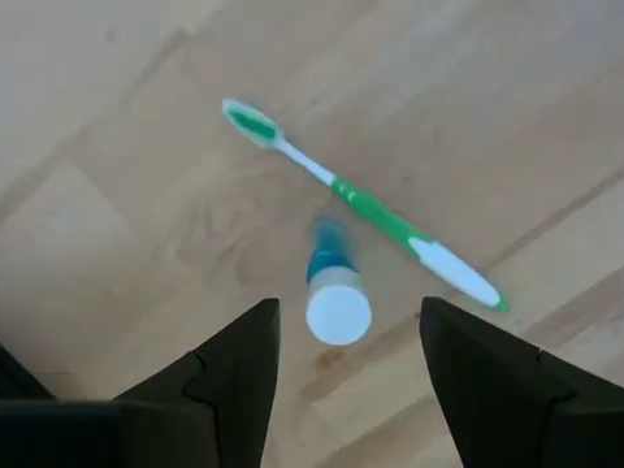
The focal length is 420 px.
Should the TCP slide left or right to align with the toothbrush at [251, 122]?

Left.

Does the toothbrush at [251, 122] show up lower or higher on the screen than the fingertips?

The toothbrush at [251, 122] is higher in the photo.

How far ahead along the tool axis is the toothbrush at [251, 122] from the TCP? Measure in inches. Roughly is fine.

The toothbrush at [251, 122] is 4 in ahead.

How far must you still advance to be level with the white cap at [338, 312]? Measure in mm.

28 mm along the approach axis.

